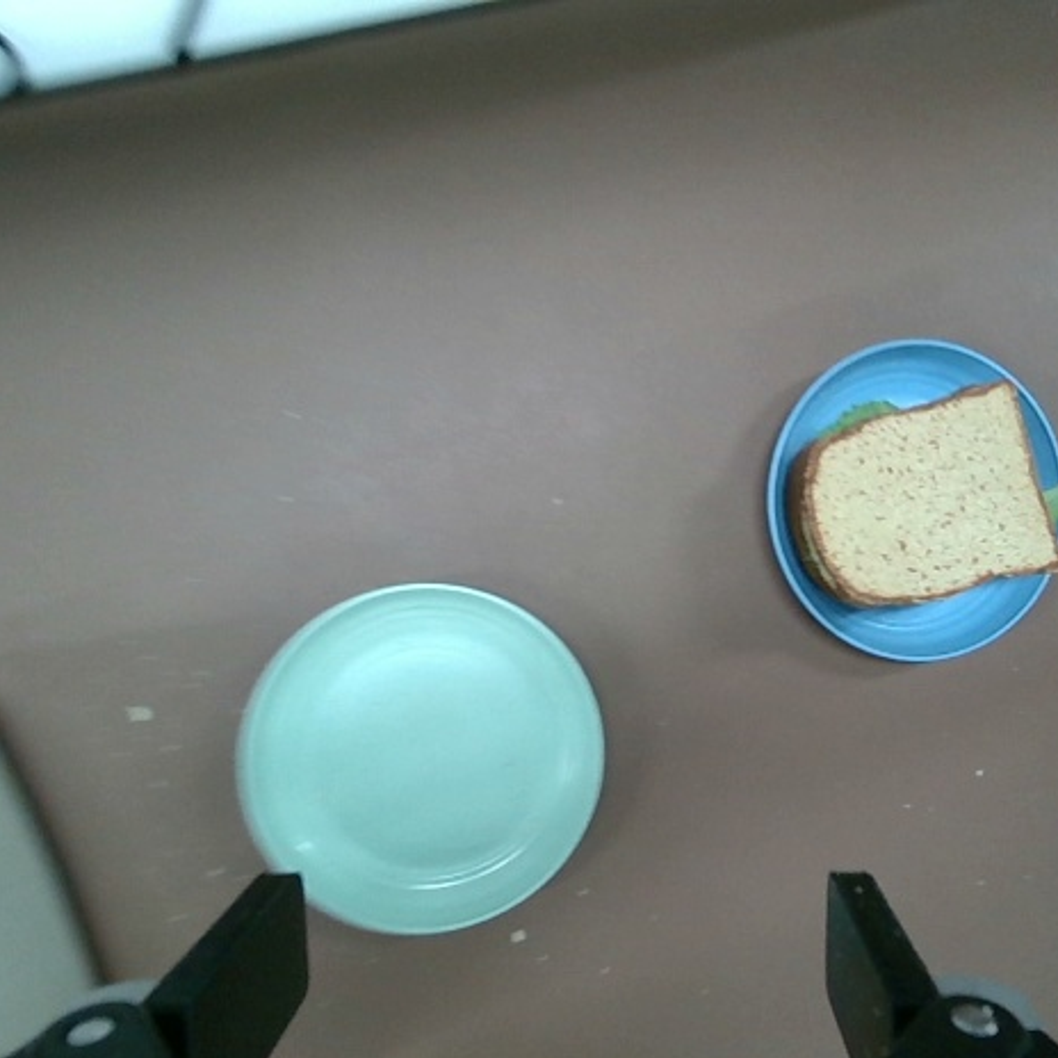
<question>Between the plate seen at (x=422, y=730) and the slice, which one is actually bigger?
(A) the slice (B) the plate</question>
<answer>B</answer>
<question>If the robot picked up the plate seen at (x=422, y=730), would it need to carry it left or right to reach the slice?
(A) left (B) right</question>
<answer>B</answer>
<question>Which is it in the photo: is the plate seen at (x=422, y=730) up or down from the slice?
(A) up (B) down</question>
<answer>B</answer>
